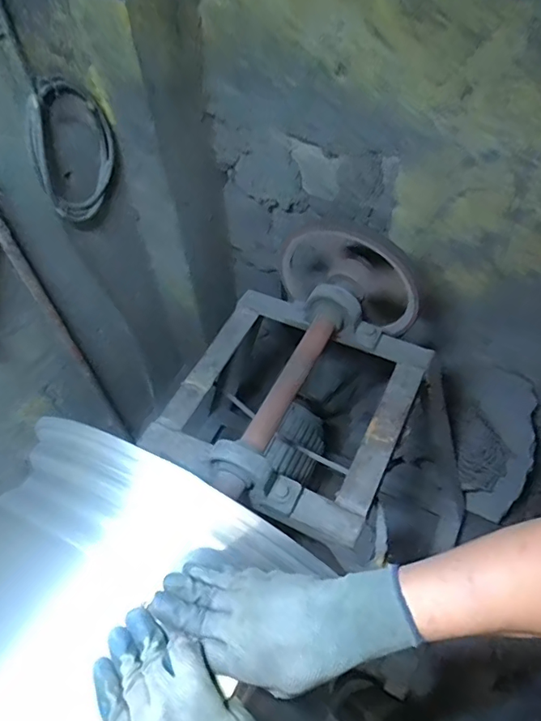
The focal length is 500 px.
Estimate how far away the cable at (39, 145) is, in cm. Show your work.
Edges: (66, 80), (74, 223)
True span ≈ 24.1 cm
Span in the image = √((74 − 66)² + (223 − 80)²) = 143 px
Depth = focal length × true span ÷ span in the image = 500 × 24.1 ÷ 143 = 84.3 cm
